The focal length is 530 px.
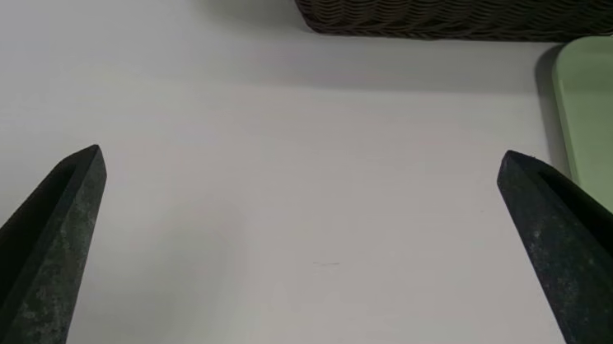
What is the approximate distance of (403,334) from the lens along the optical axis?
30.2 centimetres

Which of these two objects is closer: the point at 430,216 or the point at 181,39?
the point at 430,216

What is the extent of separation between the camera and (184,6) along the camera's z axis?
0.417m

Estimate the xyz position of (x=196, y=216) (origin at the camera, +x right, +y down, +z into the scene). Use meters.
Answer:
(-0.070, 0.028, 0.331)

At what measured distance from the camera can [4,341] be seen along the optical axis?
0.223 ft

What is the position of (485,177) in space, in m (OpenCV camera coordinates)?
(0.114, 0.004, 0.352)

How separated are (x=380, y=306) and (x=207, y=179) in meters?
0.134

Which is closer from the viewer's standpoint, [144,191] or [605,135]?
[144,191]

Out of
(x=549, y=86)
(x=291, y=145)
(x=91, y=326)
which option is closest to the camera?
(x=91, y=326)

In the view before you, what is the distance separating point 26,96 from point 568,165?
377 millimetres

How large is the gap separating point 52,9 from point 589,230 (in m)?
0.427

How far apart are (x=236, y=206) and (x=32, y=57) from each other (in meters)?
0.204

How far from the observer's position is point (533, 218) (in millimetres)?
115

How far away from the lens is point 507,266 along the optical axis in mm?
324

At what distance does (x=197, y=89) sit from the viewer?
1.243 ft

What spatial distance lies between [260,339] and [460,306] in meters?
0.116

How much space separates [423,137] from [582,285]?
0.274 m

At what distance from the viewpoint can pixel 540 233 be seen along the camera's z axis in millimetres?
111

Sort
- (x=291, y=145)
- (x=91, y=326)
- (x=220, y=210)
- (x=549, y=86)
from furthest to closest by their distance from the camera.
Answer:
(x=549, y=86) → (x=291, y=145) → (x=220, y=210) → (x=91, y=326)

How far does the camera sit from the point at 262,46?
0.399m

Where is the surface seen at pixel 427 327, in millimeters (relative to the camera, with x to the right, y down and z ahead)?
(67, 88, 304)

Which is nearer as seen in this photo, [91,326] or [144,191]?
[91,326]

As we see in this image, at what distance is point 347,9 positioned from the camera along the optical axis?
1.191 ft
